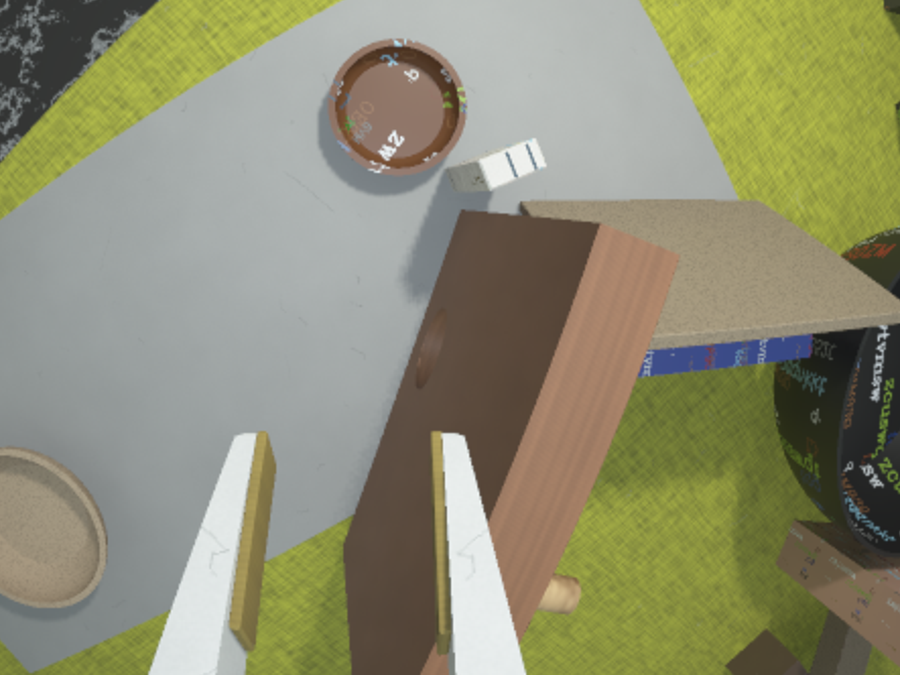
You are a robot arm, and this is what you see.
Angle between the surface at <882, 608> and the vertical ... 0 degrees
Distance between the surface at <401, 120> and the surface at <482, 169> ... 7.2 cm
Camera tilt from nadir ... 16 degrees
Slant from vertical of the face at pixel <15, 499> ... 90 degrees
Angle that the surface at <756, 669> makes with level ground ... 90 degrees
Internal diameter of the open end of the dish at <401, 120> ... 5.2 cm
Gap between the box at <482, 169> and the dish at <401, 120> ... 0.4 cm
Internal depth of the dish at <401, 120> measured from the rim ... 1.0 cm
